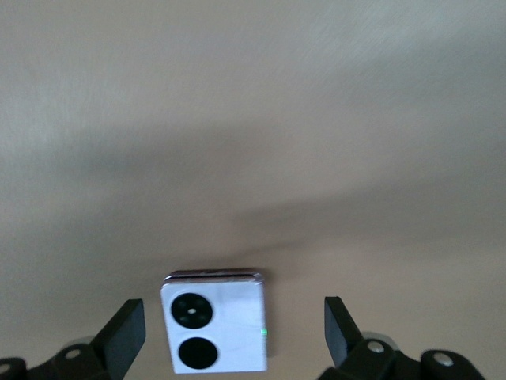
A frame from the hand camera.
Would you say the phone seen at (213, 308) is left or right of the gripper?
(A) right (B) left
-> B
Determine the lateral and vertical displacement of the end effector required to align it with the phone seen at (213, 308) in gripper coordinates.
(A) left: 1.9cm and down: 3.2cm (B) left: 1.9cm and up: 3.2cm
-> A
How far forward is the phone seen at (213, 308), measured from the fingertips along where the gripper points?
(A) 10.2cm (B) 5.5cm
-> B
